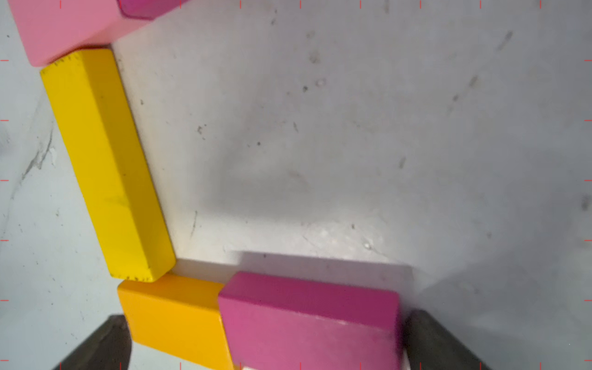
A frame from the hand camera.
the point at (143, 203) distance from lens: 12.4 cm
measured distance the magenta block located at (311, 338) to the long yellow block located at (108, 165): 9.5 cm
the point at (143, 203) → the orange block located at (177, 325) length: 4.9 cm
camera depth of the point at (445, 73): 7.8 cm
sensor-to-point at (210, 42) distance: 9.7 cm
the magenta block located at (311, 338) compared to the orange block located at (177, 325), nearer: The magenta block
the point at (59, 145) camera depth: 14.8 cm
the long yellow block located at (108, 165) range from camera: 11.5 cm
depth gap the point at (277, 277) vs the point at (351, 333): 2.2 cm
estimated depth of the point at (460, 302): 9.8 cm
